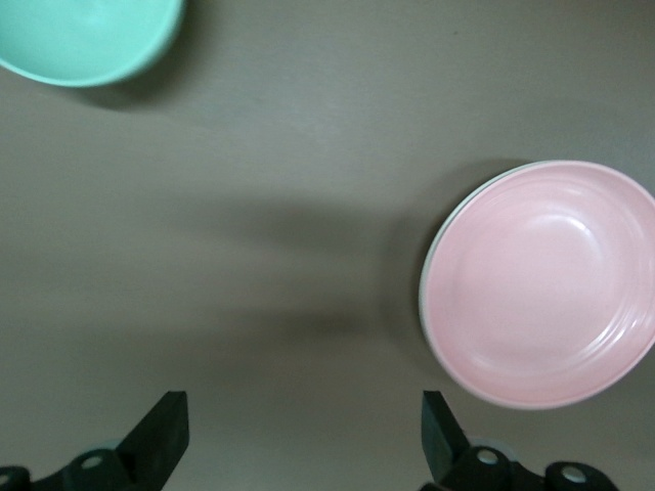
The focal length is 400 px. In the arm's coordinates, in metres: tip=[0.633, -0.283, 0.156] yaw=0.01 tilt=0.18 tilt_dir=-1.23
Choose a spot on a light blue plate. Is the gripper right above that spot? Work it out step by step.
Light blue plate: at (69, 43)
Where the gripper would land: (305, 277)
Gap right in the picture ≈ -0.148 m
Gap up in the picture ≈ 0.170 m
Picture right, in the arm's axes = (cos(yaw), sin(yaw)) = (cos(0.01), sin(0.01)) = (1.000, 0.010)
Picture up, in the arm's axes = (-sin(yaw), cos(yaw)) = (-0.010, 1.000)
Move = gap right × picture right + gap up × picture up = -0.148 × (1.000, 0.010) + 0.170 × (-0.010, 1.000) = (-0.150, 0.169) m
Goal = tip + move = (0.633, -0.283) + (-0.150, 0.169) = (0.483, -0.114) m
Length of the move = √((-0.150)² + 0.169²) = 0.226 m
Lined up (within 0.02 m)? 0.226 ≥ 0.02, so no
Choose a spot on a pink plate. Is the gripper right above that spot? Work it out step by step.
Pink plate: at (537, 280)
Where the gripper would land: (305, 277)
Gap right in the picture ≈ 0.189 m
Gap up in the picture ≈ -0.008 m
Picture right, in the arm's axes = (cos(yaw), sin(yaw)) = (cos(0.01), sin(0.01)) = (1.000, 0.010)
Picture up, in the arm's axes = (-sin(yaw), cos(yaw)) = (-0.010, 1.000)
Move = gap right × picture right + gap up × picture up = 0.189 × (1.000, 0.010) + (-0.008) × (-0.010, 1.000) = (0.189, -0.006) m
Goal = tip + move = (0.633, -0.283) + (0.189, -0.006) = (0.822, -0.289) m
Length of the move = √(0.189² + (-0.006)²) = 0.189 m
Lined up (within 0.02 m)? 0.189 ≥ 0.02, so no
